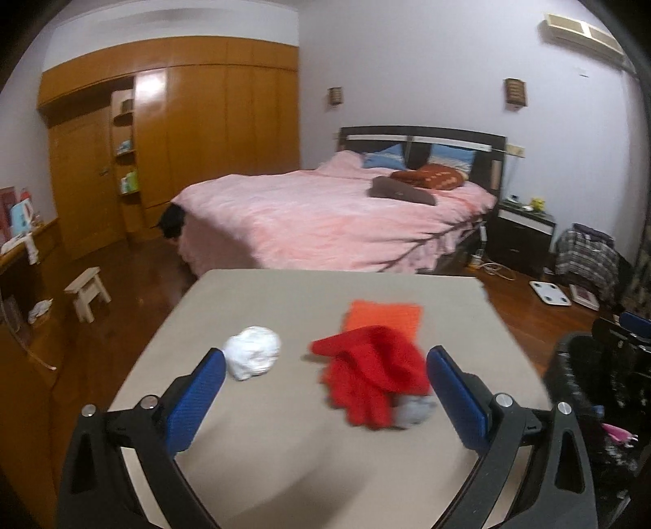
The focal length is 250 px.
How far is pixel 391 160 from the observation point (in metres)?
2.134

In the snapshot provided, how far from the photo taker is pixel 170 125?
6.609 ft

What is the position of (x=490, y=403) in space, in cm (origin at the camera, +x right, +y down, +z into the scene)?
(5.6, 4.3, 6.3)

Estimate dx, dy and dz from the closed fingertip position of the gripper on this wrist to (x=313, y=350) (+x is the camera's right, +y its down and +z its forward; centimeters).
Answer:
(-1.4, 5.1, 15.3)

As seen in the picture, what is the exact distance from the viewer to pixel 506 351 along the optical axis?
28.7cm

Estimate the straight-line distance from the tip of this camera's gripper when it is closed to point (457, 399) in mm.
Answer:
75

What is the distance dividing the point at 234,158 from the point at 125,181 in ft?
4.643

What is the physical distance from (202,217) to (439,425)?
1.080 metres

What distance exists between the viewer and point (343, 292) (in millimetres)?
438

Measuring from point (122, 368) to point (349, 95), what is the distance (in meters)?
3.314

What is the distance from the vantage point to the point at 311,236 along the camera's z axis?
26.68 inches

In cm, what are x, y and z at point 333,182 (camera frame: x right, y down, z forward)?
(4.9, -63.6, 158.5)

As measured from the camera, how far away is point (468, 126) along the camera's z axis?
167.0 cm

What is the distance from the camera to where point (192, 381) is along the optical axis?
3.11 inches

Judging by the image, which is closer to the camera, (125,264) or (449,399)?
(449,399)

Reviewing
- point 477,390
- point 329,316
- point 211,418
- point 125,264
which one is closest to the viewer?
point 477,390

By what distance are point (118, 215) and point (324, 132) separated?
115.50 inches

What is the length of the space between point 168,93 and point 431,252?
3.063 metres

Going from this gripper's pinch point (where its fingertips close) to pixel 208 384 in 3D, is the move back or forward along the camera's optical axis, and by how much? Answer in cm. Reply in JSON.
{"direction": "back", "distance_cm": 4.3}

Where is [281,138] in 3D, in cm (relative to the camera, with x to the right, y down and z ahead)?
(-62.5, -195.9, 308.9)

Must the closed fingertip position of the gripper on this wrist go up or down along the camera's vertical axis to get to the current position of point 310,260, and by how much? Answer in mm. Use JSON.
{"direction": "up", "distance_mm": 76}

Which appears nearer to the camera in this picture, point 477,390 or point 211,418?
point 477,390

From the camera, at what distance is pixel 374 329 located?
276 millimetres

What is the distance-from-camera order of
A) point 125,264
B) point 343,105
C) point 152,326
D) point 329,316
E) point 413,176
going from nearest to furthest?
point 329,316 → point 152,326 → point 413,176 → point 125,264 → point 343,105

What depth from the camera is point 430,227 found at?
96.8 centimetres

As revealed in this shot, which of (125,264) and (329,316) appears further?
(125,264)
